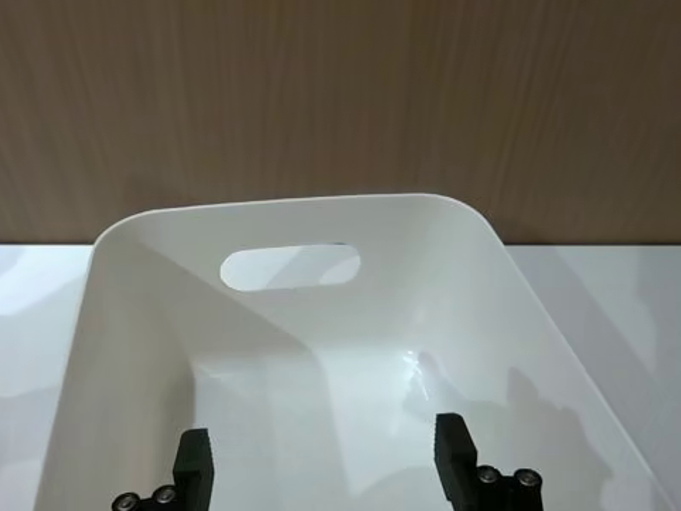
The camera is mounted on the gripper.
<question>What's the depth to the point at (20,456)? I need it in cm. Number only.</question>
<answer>29.7</answer>
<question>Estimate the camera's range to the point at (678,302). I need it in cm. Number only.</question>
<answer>41.9</answer>
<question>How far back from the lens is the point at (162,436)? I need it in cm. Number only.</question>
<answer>30.2</answer>
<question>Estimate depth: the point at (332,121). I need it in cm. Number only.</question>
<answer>38.3</answer>
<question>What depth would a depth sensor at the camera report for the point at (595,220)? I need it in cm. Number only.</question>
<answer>45.0</answer>
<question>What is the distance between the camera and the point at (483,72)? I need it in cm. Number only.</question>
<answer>36.6</answer>
